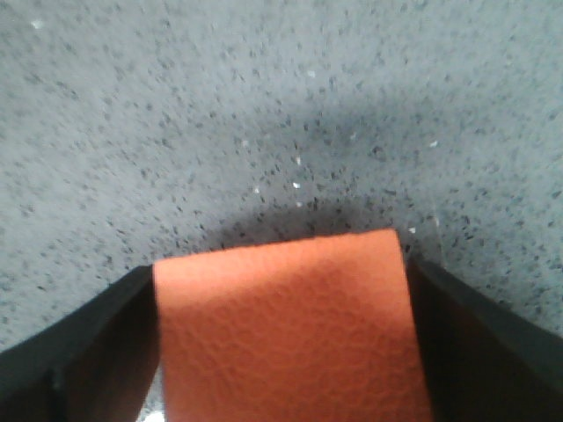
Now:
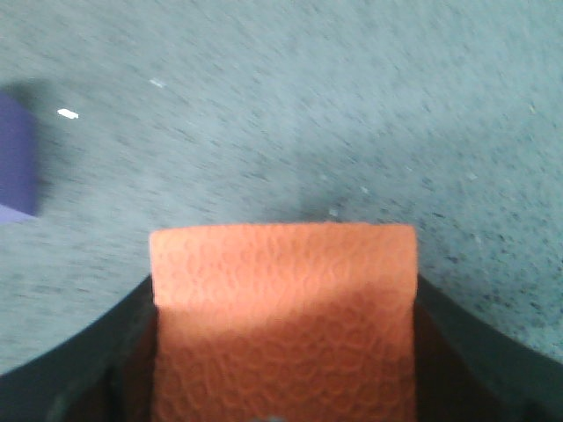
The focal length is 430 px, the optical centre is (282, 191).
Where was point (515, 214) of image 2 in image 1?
[485, 191]
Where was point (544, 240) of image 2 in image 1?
[518, 221]
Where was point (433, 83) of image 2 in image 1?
[386, 26]
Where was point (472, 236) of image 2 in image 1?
[431, 218]
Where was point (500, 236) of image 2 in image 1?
[466, 218]
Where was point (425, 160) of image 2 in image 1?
[374, 123]
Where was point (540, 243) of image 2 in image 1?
[513, 225]
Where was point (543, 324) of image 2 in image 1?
hidden
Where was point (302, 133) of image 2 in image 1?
[219, 87]
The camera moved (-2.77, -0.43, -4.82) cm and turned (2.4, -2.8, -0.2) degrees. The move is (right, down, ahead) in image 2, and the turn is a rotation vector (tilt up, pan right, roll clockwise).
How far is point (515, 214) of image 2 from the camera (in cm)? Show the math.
In image 1: (485, 191)
Lens distortion: small
Without the rotation = (485, 191) rotated by (-2.4, 2.8, 0.2) degrees = (511, 210)
Shift in x = 511 - 515 = -4 px, too small to triangulate
Depth ~ 21.4 cm
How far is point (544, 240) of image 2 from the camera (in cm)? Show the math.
In image 1: (518, 221)
Lens distortion: small
Without the rotation = (518, 221) rotated by (-2.4, 2.8, 0.2) degrees = (547, 241)
Shift in x = 547 - 544 = 3 px, too small to triangulate
Depth ~ 21.0 cm
